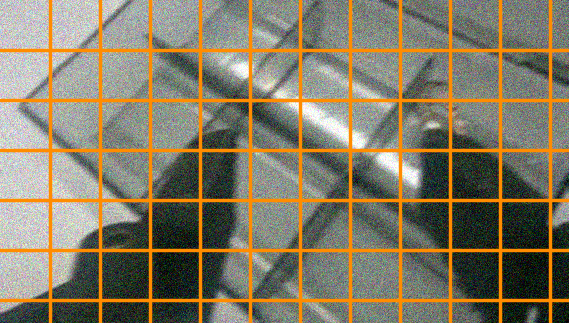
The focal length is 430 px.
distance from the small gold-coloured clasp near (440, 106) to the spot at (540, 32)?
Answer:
0.063 metres or so.
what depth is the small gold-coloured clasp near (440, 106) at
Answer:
Its depth is about 0.185 metres.
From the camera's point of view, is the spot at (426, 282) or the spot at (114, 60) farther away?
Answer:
My answer is the spot at (114, 60).
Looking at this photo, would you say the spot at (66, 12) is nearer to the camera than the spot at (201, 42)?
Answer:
no
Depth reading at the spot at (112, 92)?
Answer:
It's about 0.207 metres away.
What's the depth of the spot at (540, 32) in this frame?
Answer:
Approximately 0.195 metres.
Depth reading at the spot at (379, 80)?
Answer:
Around 0.199 metres.
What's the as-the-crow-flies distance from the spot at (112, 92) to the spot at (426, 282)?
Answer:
I get 0.163 metres.
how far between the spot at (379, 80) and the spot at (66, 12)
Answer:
Best guess: 0.195 metres.
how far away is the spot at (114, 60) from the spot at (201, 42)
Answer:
It comes to 0.048 metres.
